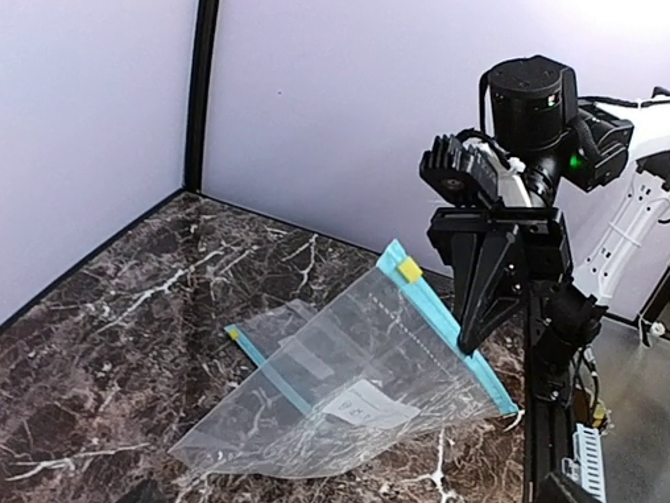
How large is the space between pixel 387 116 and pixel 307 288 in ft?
1.10

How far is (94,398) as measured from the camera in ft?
1.52

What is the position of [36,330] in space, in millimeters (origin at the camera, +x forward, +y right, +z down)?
(517, -407, 104)

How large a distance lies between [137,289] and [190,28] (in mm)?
500

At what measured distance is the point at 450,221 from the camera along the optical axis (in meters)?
0.32

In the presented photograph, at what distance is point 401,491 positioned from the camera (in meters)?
0.44

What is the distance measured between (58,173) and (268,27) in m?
0.45

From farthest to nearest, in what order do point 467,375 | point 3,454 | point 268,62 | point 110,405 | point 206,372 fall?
point 268,62 → point 206,372 → point 110,405 → point 3,454 → point 467,375

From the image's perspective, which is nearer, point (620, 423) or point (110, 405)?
point (110, 405)

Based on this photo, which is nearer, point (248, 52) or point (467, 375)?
point (467, 375)

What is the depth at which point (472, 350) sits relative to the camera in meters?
0.28

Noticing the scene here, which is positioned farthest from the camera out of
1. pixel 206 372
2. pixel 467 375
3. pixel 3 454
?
pixel 206 372

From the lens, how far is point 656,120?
0.40 m

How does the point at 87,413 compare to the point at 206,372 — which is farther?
the point at 206,372

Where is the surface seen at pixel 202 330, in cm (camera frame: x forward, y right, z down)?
(59.4, -18.1, 10.7)

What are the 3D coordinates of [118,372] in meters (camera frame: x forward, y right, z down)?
(0.501, -0.268, 0.147)

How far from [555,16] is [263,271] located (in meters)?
0.64

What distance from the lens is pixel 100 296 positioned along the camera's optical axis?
23.70 inches

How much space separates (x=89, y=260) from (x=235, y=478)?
44.4cm

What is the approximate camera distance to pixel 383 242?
0.90 meters

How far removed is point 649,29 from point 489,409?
672 millimetres

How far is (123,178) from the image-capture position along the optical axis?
2.433ft

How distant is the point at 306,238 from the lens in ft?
2.75
